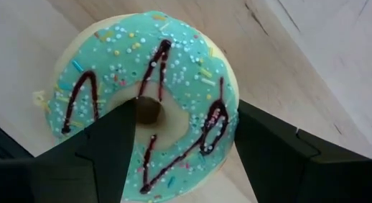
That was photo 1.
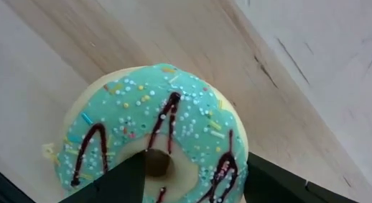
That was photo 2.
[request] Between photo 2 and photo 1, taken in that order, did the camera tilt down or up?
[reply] Down.
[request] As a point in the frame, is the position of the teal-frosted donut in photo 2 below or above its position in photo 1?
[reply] Below.
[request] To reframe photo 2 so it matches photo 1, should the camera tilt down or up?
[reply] Down.
